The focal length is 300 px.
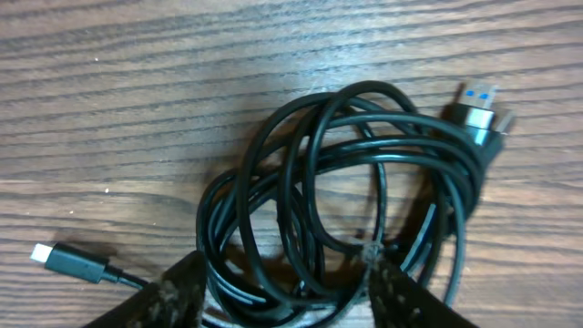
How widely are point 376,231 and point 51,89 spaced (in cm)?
16.1

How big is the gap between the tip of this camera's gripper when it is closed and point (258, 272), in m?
0.03

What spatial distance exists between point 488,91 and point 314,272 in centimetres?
11.6

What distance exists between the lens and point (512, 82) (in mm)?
141

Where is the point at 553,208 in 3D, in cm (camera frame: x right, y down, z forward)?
(13.6, 2.3, 15.3)

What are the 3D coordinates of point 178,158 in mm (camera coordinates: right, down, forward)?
(-53, -2, 137)

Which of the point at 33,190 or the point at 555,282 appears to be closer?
the point at 33,190

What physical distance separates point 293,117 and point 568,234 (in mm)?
159

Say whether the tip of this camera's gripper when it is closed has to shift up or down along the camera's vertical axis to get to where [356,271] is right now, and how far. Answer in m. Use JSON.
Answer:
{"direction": "down", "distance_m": 0.020}

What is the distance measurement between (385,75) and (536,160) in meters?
0.09

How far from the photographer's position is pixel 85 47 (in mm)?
127

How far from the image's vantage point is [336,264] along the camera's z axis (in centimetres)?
14.9

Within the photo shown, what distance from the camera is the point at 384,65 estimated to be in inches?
5.36

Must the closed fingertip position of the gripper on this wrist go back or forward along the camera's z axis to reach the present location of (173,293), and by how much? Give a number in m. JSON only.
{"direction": "back", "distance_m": 0.025}

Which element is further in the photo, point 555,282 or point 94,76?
point 555,282

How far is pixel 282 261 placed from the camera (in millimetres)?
147

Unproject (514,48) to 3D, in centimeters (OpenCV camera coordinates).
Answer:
(10.5, -5.5, 13.9)

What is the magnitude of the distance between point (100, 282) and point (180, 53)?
11.6 centimetres

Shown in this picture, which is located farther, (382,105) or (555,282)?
(555,282)

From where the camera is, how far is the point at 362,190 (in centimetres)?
14.5

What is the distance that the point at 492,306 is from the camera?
161mm

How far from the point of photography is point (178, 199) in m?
0.14

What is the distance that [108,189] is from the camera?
13.6cm

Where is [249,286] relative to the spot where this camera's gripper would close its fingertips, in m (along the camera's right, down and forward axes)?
(-0.019, 0.023, 0.041)

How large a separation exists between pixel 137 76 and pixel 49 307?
0.396 ft
